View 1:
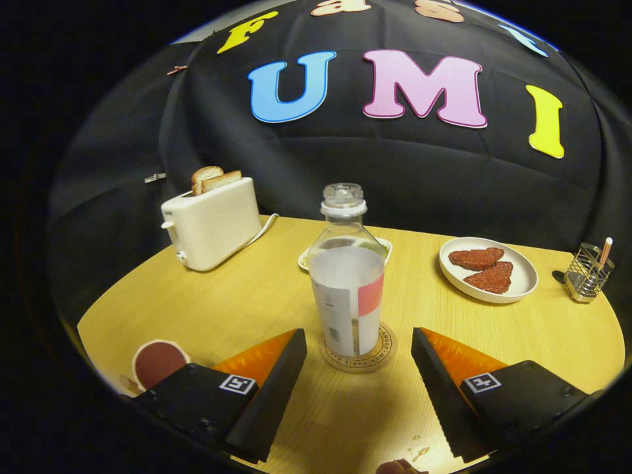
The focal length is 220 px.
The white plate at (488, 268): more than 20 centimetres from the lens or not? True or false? True
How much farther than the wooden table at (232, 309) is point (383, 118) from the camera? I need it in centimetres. 17.1
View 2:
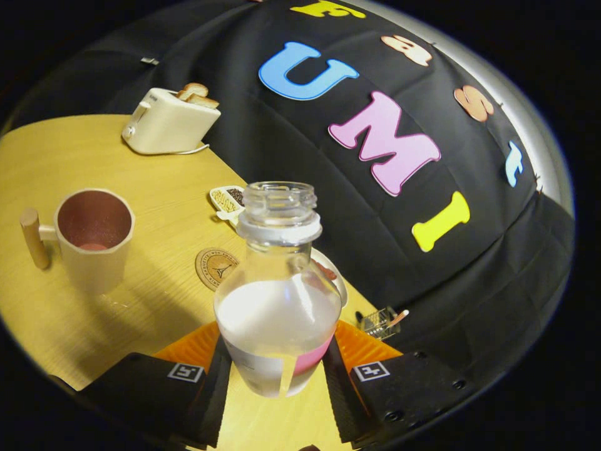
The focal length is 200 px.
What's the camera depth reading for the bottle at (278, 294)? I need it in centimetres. 8.2
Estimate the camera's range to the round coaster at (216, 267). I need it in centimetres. 29.4
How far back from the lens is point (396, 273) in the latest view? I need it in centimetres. 79.7
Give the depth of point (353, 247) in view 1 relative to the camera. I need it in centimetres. 13.4
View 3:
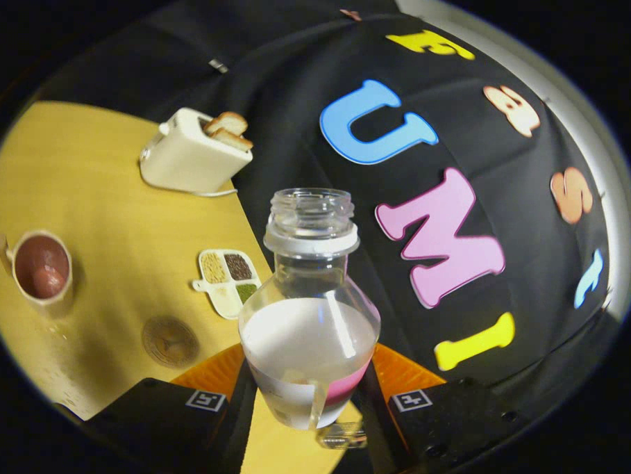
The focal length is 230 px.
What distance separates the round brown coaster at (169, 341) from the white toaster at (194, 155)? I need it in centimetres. 36.7
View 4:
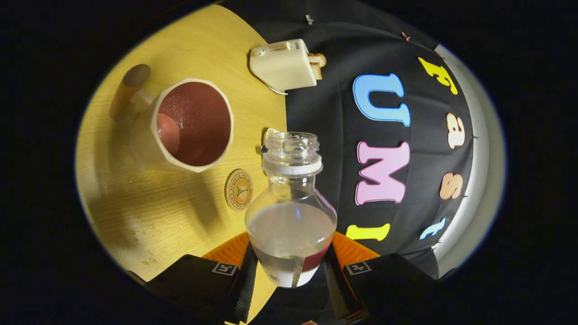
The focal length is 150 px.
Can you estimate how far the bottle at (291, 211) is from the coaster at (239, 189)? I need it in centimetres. 22.9
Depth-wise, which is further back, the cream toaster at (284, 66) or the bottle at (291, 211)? cream toaster
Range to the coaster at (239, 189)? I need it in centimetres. 28.5
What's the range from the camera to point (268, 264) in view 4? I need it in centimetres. 9.2
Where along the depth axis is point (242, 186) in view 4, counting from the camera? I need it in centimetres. 29.8
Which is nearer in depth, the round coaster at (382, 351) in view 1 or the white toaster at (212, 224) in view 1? round coaster
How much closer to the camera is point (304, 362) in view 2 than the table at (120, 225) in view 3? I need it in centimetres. 19.5
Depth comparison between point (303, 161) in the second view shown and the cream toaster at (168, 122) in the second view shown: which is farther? point (303, 161) in the second view shown
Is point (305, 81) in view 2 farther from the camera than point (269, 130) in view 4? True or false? True
